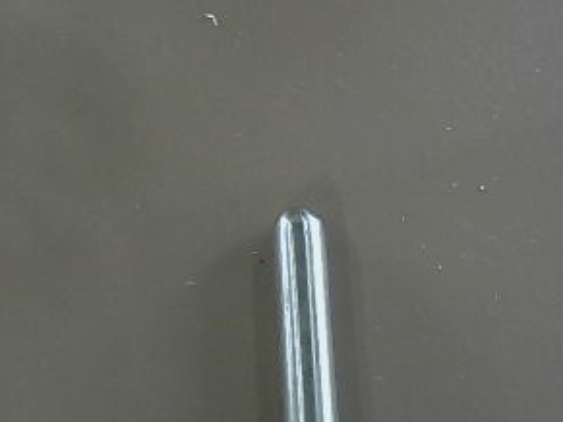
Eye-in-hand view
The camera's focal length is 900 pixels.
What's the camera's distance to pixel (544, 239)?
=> Approx. 0.408 m
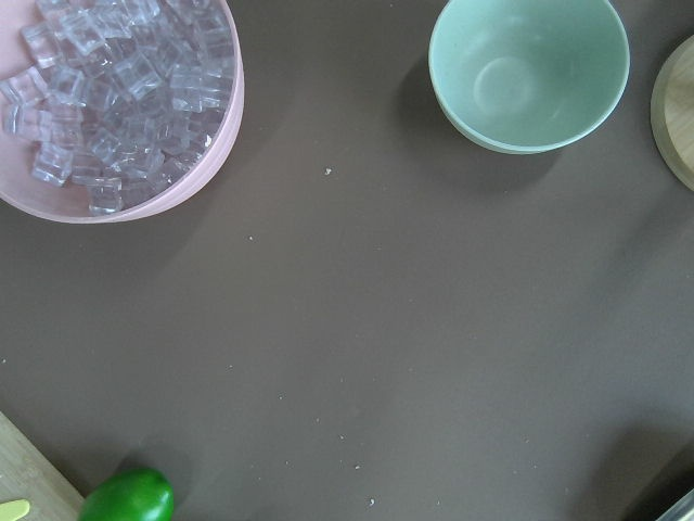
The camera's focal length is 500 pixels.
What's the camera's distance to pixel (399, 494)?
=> Approx. 0.375 m
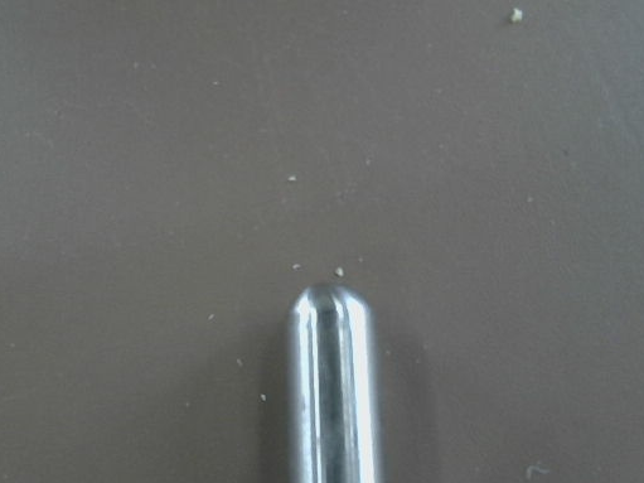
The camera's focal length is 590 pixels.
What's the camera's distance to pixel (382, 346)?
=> Approx. 0.164 m
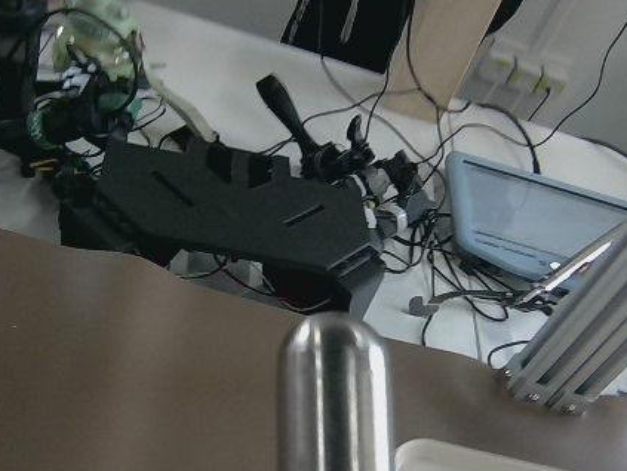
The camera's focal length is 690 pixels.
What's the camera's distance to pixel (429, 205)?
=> Approx. 0.878 m
